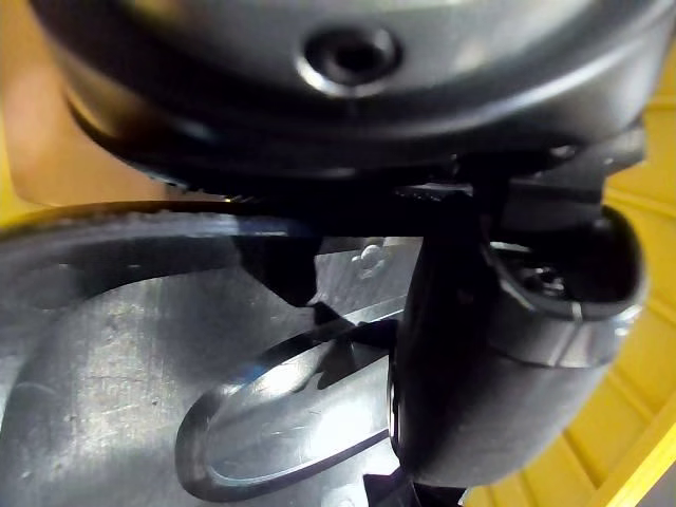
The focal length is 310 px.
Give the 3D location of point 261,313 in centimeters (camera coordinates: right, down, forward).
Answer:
(-2.6, 1.2, 8.9)

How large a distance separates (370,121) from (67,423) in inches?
3.64

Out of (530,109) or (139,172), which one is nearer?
(530,109)

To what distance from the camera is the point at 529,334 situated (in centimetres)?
5.2

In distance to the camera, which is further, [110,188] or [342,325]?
[342,325]

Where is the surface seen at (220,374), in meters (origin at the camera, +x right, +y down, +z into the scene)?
(-0.038, 0.030, 0.092)

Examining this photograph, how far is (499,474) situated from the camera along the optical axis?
0.08 meters

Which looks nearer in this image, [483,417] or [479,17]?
[479,17]

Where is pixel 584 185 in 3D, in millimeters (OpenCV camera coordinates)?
(38, -14, 52)

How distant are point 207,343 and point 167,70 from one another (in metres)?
0.06

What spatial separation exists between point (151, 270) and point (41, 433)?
4.5cm

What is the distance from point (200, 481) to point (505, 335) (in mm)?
111

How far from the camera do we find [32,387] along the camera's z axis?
6.5 cm

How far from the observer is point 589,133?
0.05 metres

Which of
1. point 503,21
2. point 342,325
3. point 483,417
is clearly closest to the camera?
point 503,21

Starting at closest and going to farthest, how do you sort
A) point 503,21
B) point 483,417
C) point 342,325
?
point 503,21
point 483,417
point 342,325

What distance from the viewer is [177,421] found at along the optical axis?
92mm

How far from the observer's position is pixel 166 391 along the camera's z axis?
85 mm

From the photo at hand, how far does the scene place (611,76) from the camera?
4.1 cm

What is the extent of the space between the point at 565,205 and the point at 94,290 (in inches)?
3.53

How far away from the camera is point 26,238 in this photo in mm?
53

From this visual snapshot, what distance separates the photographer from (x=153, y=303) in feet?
0.23
